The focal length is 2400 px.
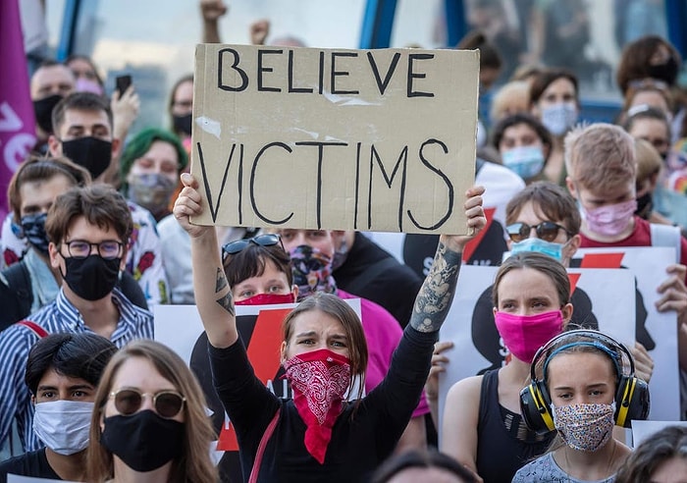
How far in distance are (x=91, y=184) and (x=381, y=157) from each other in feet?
12.1

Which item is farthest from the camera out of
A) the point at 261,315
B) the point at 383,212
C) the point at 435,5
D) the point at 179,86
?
the point at 435,5

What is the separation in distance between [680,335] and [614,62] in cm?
1576

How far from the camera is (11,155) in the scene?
552 inches

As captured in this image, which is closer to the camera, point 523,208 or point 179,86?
point 523,208

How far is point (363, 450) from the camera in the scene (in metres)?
7.99

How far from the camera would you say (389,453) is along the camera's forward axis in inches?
319

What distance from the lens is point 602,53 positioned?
26.0 meters

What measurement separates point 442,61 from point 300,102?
0.48 metres

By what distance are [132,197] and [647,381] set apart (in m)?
5.05

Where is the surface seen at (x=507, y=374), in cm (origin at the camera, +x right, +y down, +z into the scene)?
(61, 50, 892)

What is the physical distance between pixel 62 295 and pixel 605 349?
280 centimetres

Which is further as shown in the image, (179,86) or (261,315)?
(179,86)

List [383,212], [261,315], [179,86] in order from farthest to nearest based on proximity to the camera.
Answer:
1. [179,86]
2. [261,315]
3. [383,212]

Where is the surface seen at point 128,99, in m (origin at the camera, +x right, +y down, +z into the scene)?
(-1.32, -0.87, 14.62)

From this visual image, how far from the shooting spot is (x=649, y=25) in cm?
2628

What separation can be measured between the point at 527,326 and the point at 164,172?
5.64m

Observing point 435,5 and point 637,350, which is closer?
point 637,350

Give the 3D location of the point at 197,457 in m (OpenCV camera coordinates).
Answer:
(-0.44, 0.65, 7.22)

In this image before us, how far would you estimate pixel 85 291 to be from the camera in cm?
969

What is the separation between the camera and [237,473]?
30.5 ft

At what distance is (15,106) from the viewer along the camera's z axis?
46.9 feet

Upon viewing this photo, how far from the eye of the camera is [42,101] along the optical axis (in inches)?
626
